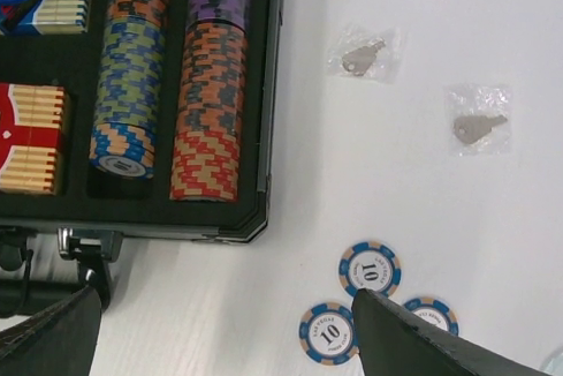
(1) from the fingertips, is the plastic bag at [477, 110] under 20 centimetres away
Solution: nope
